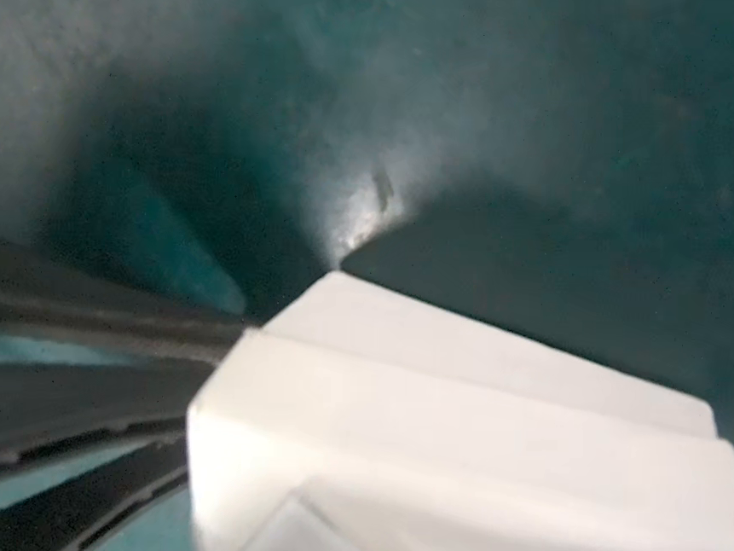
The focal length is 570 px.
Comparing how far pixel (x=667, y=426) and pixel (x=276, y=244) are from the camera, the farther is pixel (x=276, y=244).
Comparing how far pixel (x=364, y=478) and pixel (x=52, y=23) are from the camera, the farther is pixel (x=52, y=23).
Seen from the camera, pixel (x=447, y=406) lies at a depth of 3 inches.
